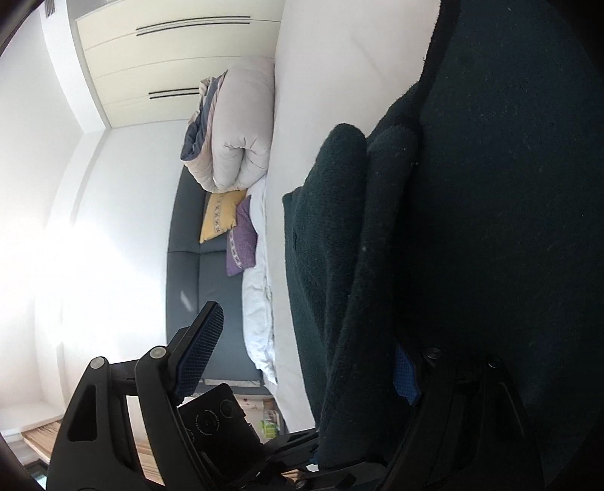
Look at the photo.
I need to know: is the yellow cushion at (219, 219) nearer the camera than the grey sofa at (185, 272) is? yes
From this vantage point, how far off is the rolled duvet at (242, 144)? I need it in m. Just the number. 0.949
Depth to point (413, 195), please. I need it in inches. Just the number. 4.2
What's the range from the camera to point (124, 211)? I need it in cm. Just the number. 186.6
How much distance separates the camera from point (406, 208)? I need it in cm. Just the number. 11.1
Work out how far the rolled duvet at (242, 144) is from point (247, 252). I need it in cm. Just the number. 60.8
